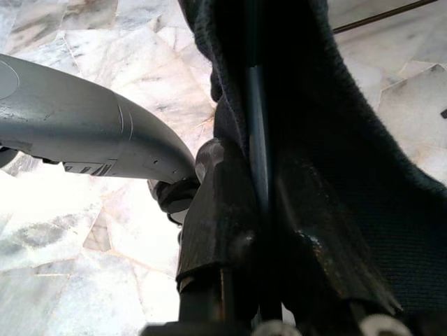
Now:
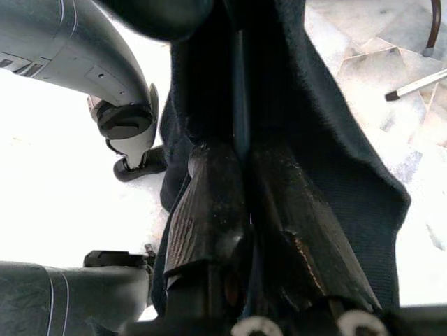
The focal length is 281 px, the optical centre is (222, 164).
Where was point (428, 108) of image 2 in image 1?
out of view
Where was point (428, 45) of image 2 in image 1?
out of view
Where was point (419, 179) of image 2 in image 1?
out of view
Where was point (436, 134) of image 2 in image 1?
out of view
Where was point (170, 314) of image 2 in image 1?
on the gripper
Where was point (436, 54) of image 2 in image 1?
out of view
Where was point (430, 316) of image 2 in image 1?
on the gripper
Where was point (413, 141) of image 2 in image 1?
out of view
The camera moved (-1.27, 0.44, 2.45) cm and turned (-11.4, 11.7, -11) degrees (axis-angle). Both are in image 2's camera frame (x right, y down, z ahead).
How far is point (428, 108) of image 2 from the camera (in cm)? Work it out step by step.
Match in image 1: out of view, so can't triangulate
Estimated depth ≈ 82.7 cm
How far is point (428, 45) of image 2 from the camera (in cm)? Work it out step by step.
Match in image 1: out of view, so can't triangulate
Estimated depth ≈ 89.5 cm
